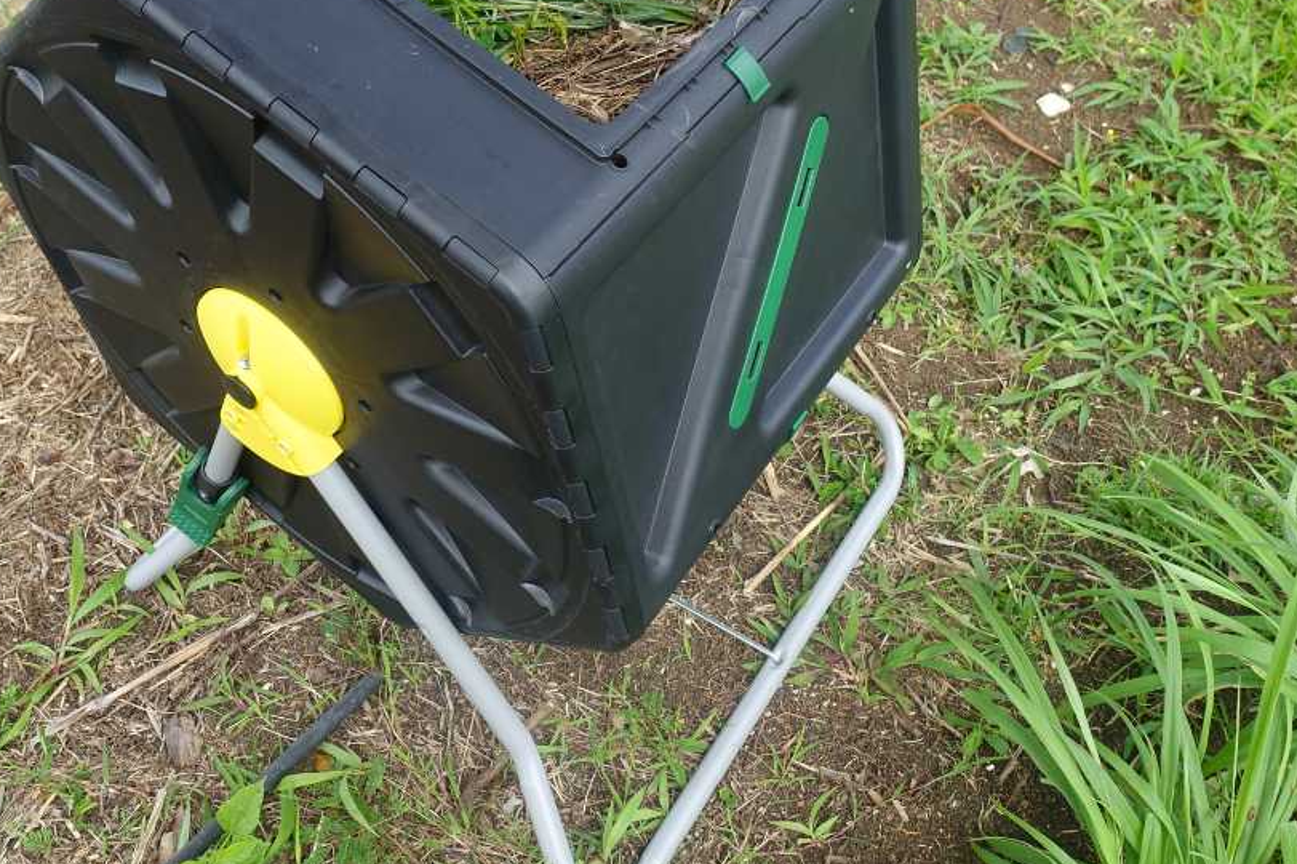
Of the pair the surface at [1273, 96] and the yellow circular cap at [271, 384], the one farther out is the surface at [1273, 96].
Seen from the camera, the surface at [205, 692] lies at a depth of 1.4m.
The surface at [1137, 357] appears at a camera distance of 1.6m.
